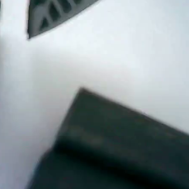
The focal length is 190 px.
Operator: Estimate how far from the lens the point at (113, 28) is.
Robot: Roughly 121 mm.
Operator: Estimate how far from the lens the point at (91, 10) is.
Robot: Roughly 117 mm.
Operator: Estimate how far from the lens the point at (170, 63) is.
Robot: Roughly 131 mm.
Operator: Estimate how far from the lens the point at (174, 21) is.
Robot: Roughly 119 mm.
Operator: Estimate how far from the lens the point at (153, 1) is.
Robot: Roughly 115 mm.
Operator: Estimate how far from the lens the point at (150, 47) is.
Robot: Roughly 126 mm.
